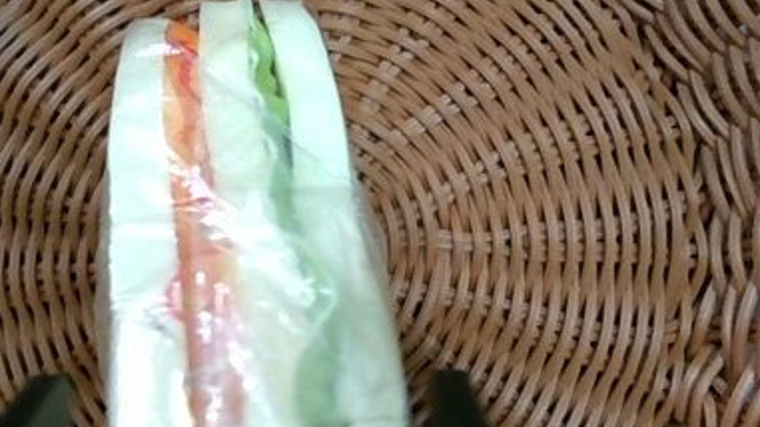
Question: how far is the reddish-brown wicker basket at (x=695, y=80) away from the gripper tips
Answer in cm. A rough figure will do. Reply in plain English.
Answer: Around 13 cm to the reddish-brown wicker basket at (x=695, y=80).

